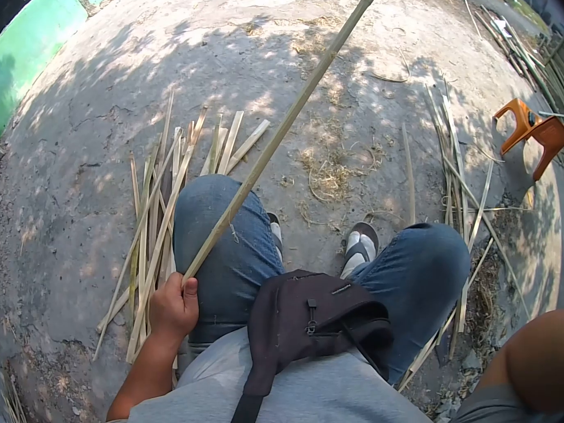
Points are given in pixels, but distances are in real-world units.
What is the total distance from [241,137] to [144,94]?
55.6 cm

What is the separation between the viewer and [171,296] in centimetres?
35.3

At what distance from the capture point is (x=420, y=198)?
2.739 feet

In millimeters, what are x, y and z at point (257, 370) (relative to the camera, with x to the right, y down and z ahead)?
(-20, 168, 229)

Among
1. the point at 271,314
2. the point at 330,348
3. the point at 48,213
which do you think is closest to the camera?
the point at 330,348

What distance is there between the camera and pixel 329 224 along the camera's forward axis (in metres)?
0.801

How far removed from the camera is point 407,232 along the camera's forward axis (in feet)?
1.390

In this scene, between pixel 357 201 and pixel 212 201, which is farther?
pixel 357 201

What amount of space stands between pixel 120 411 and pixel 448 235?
1.993 ft

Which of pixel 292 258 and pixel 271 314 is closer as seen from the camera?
pixel 271 314

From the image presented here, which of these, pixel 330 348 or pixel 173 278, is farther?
pixel 173 278

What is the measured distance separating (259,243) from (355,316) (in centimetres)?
19.6

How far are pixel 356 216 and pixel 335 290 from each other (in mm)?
490

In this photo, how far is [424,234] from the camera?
1.276 ft

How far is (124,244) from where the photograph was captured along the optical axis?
2.390 feet

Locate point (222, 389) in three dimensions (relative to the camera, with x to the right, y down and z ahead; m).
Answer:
(-0.056, 0.191, 0.216)

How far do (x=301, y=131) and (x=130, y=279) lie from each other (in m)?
0.792

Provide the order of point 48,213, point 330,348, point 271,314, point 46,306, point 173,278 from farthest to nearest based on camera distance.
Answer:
1. point 48,213
2. point 46,306
3. point 173,278
4. point 271,314
5. point 330,348

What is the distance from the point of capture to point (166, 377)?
1.016ft

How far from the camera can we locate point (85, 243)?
0.713 metres

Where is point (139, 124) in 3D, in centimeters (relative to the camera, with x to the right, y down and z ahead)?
(-58.0, -38.3, 89.4)

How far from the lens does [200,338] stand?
1.269ft

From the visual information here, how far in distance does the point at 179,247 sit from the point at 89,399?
0.956m
